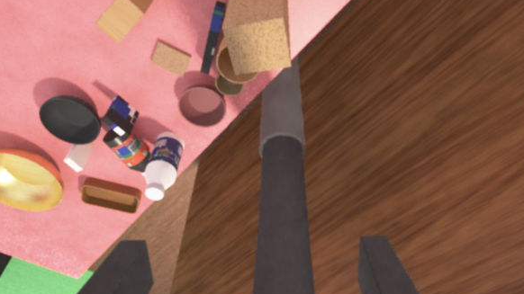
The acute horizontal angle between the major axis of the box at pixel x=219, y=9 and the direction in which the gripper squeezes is 70 degrees.
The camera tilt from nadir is 40 degrees.
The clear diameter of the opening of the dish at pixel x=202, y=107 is 7.7 cm.
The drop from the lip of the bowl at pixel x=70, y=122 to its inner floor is 3.2 cm.
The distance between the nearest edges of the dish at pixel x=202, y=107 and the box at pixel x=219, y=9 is 2.9 cm.
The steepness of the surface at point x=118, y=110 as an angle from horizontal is 90 degrees.
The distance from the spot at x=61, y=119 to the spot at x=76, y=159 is 7.8 cm.
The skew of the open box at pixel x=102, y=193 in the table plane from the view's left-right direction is 20 degrees.
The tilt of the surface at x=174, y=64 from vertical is 90 degrees.
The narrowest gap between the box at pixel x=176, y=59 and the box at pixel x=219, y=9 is 1.9 cm.
